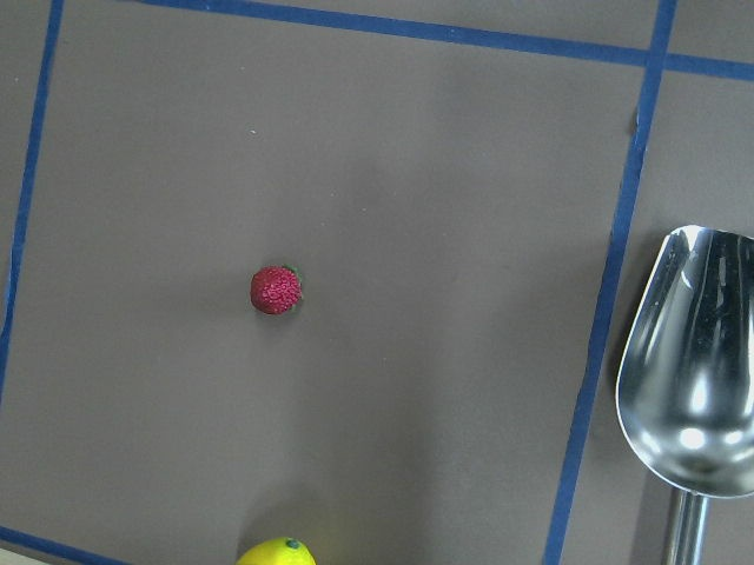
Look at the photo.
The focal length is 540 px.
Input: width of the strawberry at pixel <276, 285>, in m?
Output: Around 0.031m
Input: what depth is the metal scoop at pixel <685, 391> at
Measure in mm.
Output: Around 308mm
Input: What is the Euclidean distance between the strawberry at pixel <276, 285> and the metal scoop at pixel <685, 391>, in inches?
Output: Around 9.7in
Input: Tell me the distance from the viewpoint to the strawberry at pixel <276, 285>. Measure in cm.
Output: Around 33.6cm
